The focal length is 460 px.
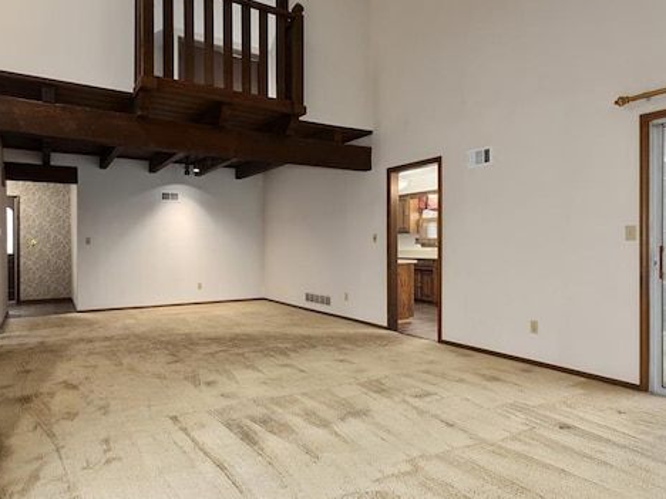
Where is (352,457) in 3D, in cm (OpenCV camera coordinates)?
(9, 107, 241)

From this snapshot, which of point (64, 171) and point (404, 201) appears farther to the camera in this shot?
point (404, 201)

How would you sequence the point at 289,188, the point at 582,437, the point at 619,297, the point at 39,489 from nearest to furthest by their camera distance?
the point at 39,489, the point at 582,437, the point at 619,297, the point at 289,188

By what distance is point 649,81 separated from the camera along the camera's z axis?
3503 mm

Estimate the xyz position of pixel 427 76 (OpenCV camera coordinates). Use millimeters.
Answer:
(1063, -1969, 5271)

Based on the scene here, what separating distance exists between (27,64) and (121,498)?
391cm

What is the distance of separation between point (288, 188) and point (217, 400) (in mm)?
5566

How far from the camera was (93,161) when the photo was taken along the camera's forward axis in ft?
25.0

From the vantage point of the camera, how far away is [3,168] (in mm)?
6601

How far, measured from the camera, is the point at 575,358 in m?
3.98

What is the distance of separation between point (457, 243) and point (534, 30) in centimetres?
213

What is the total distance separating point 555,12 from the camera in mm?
4064

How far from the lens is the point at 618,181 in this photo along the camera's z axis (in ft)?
12.1

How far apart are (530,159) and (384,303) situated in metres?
2.62

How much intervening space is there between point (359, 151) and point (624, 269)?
11.0 feet

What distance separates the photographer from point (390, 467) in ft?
7.59

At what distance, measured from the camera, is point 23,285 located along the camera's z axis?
8.81 metres

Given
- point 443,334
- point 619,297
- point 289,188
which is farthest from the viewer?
point 289,188

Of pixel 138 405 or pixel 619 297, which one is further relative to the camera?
pixel 619 297

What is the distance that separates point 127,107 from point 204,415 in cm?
375

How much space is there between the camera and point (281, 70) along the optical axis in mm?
5123

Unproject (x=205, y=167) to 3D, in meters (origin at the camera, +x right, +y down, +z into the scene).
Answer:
(-2.26, -1.46, 8.02)

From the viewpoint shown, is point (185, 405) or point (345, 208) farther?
point (345, 208)
